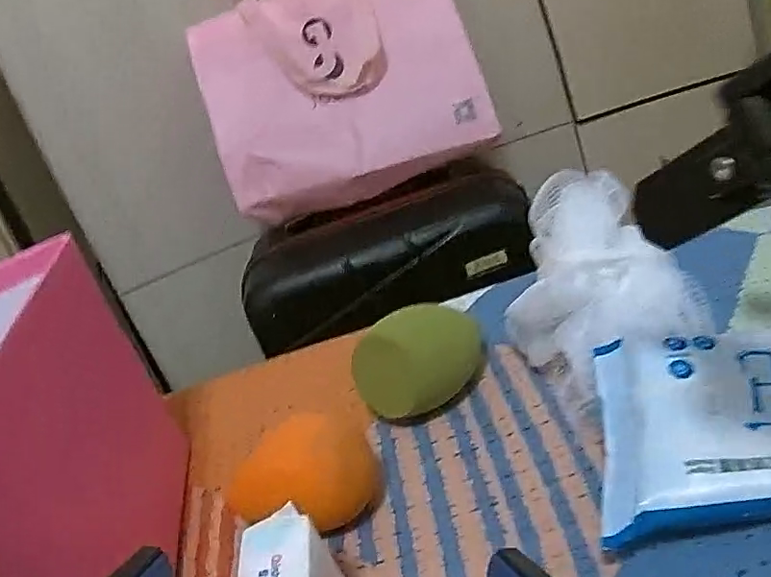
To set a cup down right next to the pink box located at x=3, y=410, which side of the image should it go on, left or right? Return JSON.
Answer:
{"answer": "left"}
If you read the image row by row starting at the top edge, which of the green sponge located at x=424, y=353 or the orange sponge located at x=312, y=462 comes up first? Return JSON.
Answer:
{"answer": "the green sponge"}
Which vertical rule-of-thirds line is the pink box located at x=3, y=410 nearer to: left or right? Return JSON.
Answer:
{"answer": "left"}
